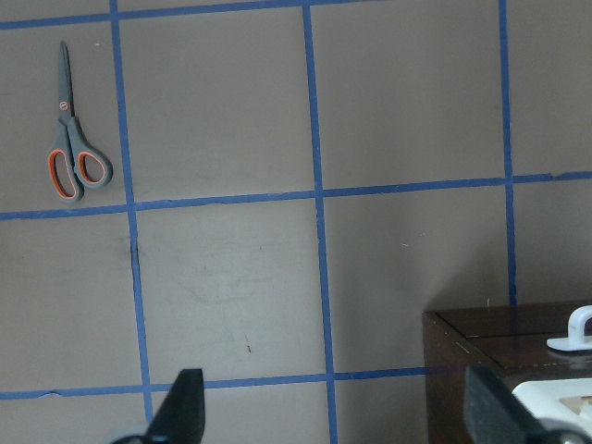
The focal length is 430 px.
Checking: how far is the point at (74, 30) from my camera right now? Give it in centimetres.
53.5
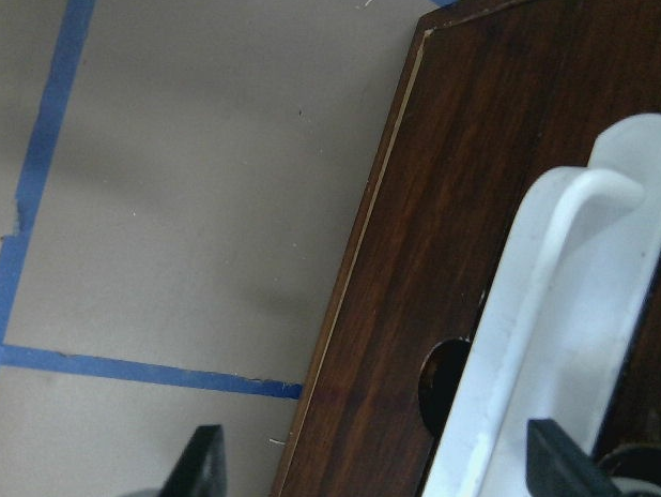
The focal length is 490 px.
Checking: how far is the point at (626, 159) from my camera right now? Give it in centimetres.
14.0
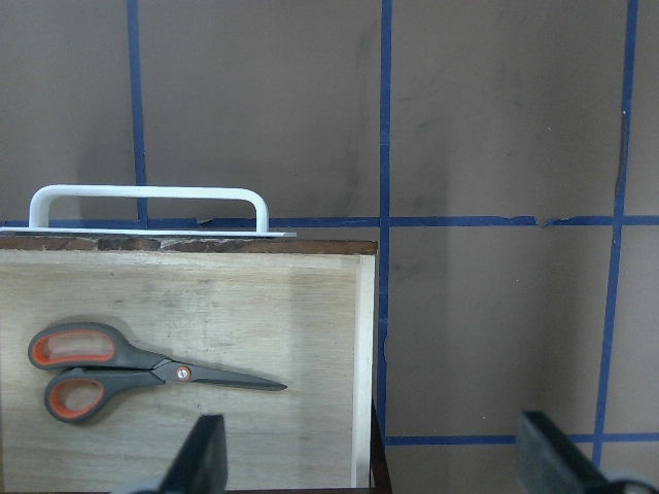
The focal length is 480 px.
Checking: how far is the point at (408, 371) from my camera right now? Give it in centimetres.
50.6
